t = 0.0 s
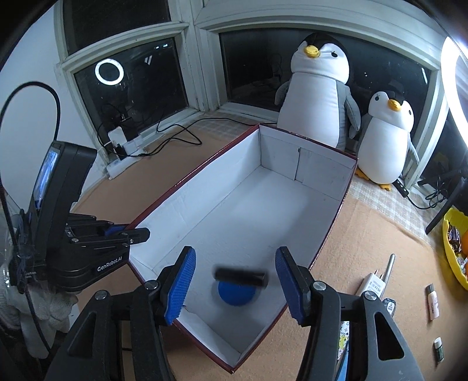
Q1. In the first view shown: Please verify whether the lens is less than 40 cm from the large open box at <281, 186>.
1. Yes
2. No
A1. 1

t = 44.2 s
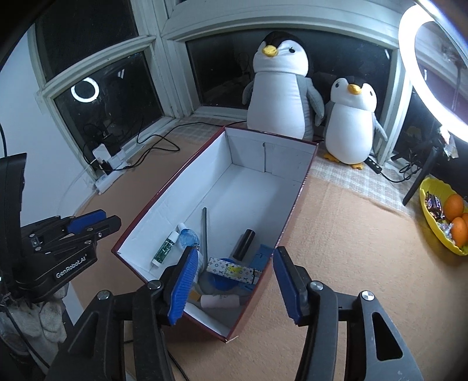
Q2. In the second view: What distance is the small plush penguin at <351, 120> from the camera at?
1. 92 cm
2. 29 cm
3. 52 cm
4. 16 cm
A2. 2

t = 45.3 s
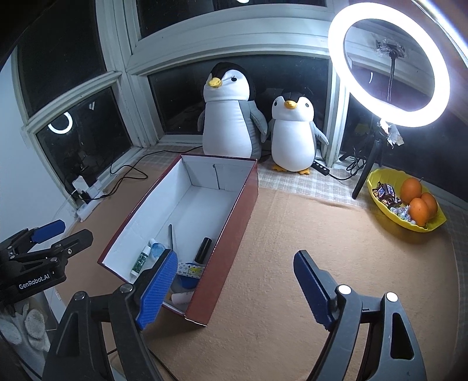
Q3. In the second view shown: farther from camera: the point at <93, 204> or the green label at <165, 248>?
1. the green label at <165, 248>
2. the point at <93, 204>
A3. 2

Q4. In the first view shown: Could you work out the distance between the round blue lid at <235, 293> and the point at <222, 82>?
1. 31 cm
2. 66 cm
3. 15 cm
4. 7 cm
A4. 2

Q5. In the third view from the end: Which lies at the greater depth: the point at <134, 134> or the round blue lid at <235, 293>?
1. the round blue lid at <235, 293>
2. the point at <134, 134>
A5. 2

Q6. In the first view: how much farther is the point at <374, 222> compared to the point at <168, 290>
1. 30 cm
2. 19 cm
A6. 2

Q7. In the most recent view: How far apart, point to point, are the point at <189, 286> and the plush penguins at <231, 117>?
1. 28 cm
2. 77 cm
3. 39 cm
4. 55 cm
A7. 3

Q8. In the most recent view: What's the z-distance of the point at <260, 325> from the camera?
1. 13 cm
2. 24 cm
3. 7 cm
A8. 2

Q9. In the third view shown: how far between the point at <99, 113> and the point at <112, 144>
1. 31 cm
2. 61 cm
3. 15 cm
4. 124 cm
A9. 3

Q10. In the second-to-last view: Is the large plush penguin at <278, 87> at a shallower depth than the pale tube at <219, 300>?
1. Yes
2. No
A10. 2

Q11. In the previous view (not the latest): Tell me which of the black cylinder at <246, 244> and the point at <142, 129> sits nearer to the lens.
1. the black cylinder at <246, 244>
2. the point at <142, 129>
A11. 1

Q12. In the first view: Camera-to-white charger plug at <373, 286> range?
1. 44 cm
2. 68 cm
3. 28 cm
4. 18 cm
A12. 4

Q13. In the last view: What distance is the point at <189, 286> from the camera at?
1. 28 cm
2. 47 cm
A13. 1

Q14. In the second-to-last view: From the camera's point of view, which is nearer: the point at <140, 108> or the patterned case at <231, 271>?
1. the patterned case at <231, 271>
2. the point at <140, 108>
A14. 1

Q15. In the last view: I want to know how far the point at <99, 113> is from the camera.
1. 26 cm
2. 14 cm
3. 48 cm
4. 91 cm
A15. 3

